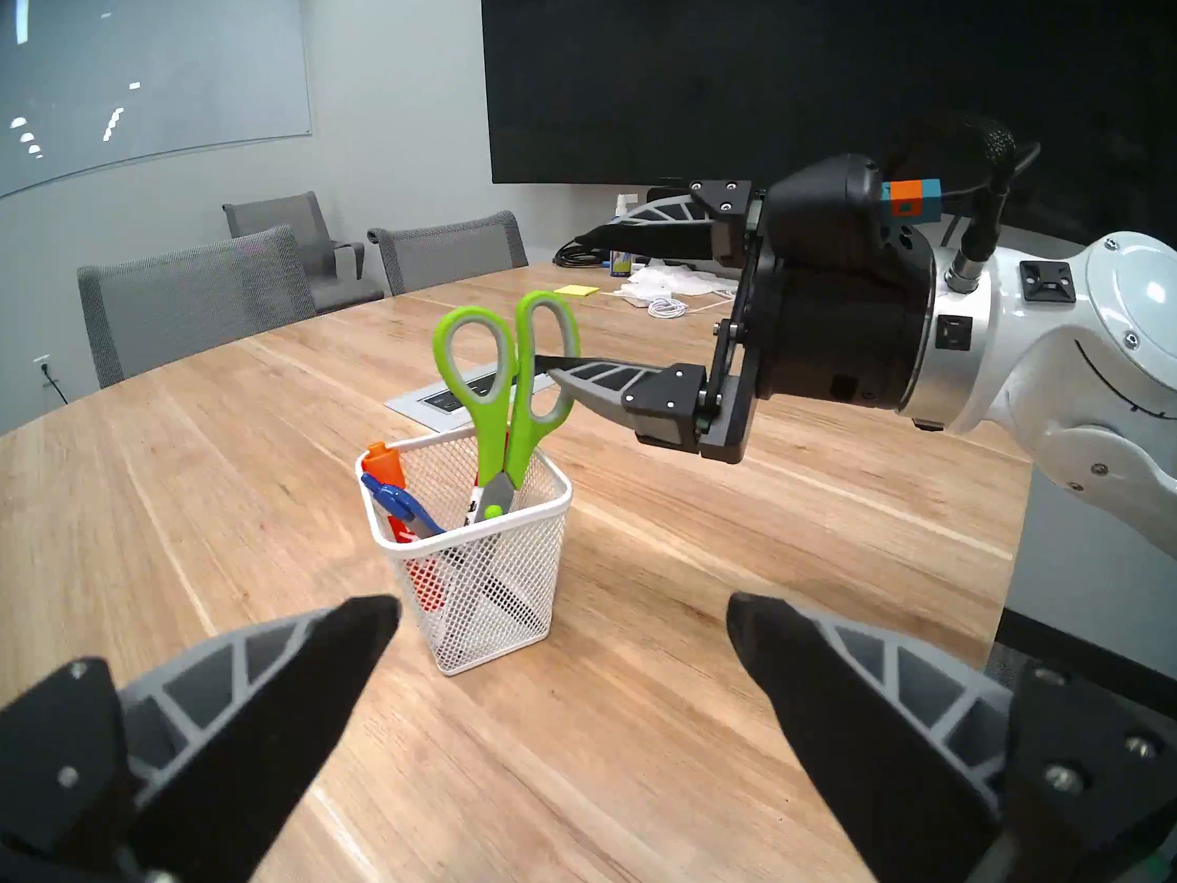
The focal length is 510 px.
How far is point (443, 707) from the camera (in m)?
0.268
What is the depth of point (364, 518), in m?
0.410
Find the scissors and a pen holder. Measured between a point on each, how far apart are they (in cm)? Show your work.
Scissors: at (508, 447), depth ~ 26.7 cm
Pen holder: at (479, 584), depth ~ 25.8 cm
Difference in the image plane ~ 7.2 cm
Depth difference = 26.7 - 25.8 = 0.9 cm
Distance = sqrt(difference in the image plane**2 + depth difference**2) = sqrt(7.2**2 + 0.9**2) = 7.3 cm
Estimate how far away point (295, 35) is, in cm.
196.1
